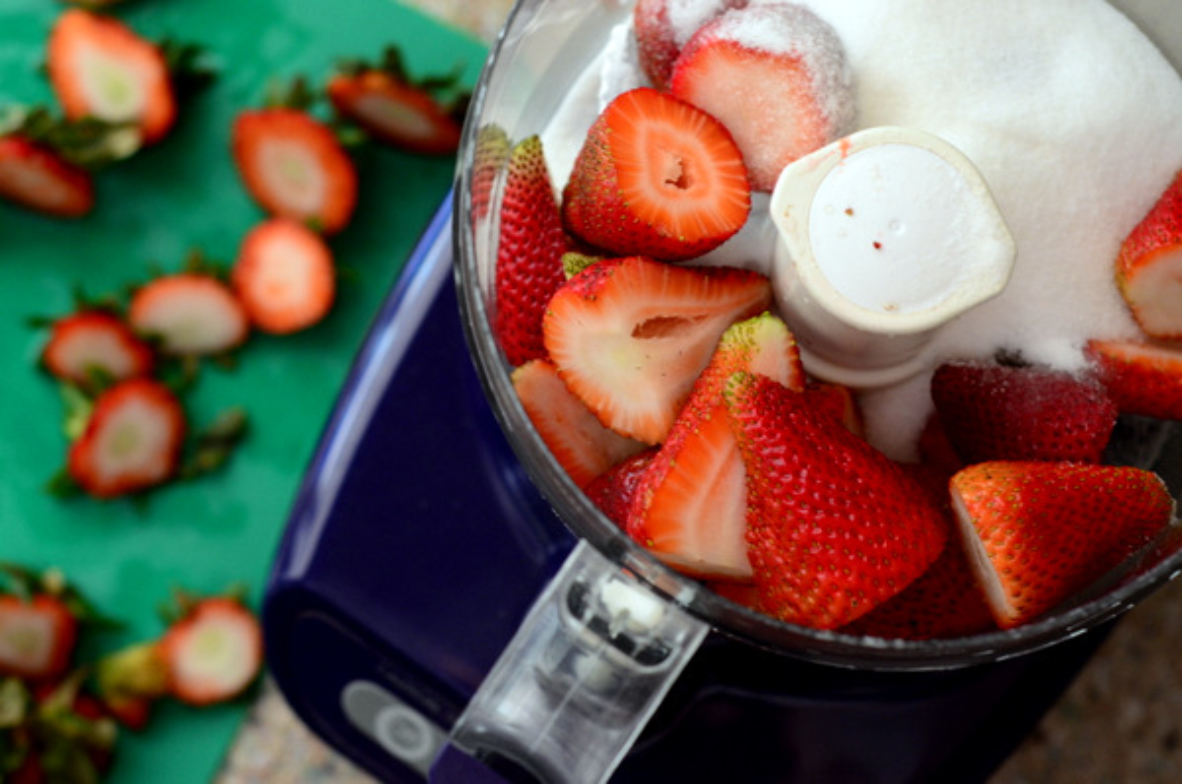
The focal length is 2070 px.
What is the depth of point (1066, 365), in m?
0.297
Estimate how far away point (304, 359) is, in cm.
46.2
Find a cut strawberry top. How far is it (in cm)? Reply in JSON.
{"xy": [111, 73], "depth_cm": 45.8}
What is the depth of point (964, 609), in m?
0.297
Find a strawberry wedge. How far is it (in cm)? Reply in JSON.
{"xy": [645, 335], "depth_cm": 29.2}
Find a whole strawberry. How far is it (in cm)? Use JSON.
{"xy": [824, 511], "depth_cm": 27.9}
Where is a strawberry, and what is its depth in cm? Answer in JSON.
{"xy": [710, 461], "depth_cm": 28.3}
